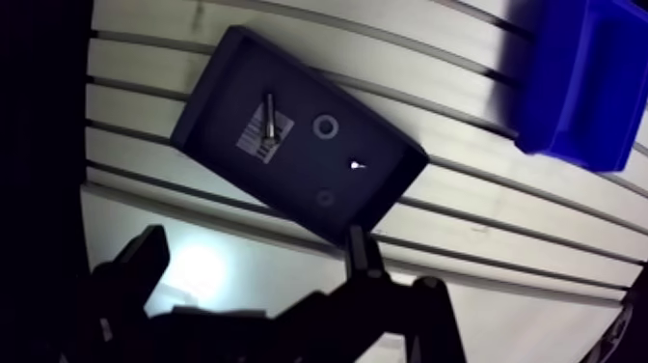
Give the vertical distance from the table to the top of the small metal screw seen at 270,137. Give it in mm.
approx. 24 mm

